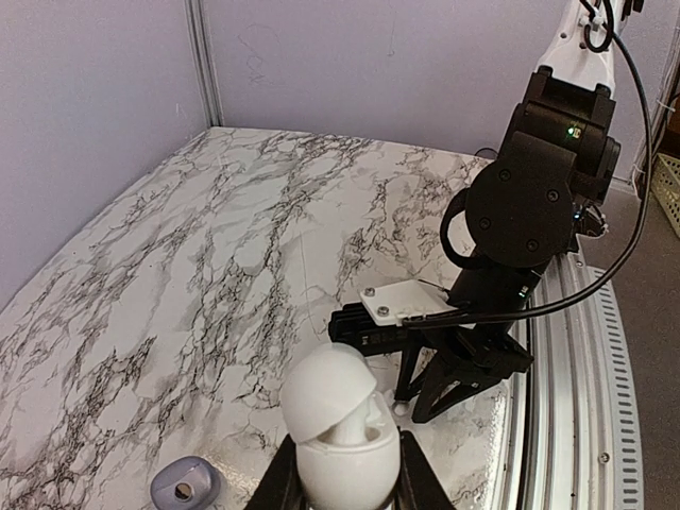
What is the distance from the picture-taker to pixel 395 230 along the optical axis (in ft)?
1.638

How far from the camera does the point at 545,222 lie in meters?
0.163

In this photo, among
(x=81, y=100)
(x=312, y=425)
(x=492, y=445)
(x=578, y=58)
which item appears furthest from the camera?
(x=81, y=100)

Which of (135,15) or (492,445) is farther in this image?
(135,15)

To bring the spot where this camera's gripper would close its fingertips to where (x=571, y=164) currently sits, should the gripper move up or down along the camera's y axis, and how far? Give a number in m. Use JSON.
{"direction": "up", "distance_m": 0.103}

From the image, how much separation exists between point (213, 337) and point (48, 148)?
1.485ft

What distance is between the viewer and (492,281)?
233 mm

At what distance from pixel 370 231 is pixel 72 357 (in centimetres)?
43.2

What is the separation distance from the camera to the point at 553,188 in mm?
159

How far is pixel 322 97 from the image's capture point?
2.415 ft

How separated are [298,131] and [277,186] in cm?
28.9

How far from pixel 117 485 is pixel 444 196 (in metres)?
0.581

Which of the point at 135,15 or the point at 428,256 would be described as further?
the point at 135,15

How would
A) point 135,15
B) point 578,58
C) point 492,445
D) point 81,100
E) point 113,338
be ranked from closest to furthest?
point 578,58 → point 492,445 → point 113,338 → point 81,100 → point 135,15

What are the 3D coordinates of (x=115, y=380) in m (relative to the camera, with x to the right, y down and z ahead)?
(-0.255, 0.131, 0.325)

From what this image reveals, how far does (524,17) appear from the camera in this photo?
0.493 metres

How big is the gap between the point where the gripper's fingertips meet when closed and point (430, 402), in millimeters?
189

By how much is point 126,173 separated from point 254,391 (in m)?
0.562

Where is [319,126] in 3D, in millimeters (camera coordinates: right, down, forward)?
(-63, -313, 791)

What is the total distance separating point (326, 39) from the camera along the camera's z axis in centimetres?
64.4

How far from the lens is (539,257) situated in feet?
0.542

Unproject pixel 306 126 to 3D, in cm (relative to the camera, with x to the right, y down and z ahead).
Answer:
(-9.4, -31.7, 79.9)

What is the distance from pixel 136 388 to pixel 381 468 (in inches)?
13.92

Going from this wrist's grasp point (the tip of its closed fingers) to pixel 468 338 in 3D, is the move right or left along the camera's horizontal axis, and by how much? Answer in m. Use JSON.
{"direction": "right", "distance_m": 0.082}

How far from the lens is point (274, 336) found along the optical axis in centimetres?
37.4

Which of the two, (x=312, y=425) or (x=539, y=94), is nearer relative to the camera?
(x=312, y=425)

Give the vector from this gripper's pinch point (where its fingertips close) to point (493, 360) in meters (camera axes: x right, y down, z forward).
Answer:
(0.098, 0.013, 0.129)
